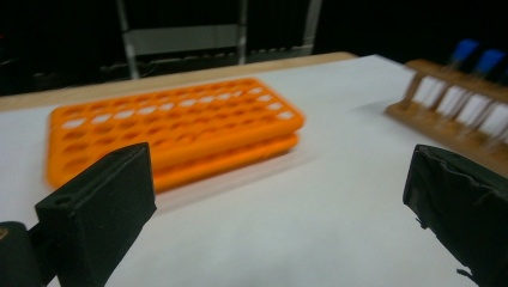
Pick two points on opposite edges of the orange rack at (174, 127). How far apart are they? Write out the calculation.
True size ≈ 24.1 cm
Opposite edges: (45, 160), (303, 118)
Size in pixels = √((303 - 45)² + (160 - 118)²) = 261 px
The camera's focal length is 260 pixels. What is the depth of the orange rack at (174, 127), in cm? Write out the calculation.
Distance = focal length · true size / size in pixels = 260 · 24.1 / 261 = 24.0 cm
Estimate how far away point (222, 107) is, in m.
0.295
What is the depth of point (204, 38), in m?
1.766
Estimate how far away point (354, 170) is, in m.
0.298
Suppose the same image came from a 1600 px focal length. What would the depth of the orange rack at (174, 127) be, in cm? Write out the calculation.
Distance = focal length · true size / size in pixels = 1600 · 24.1 / 261 = 147.7 cm
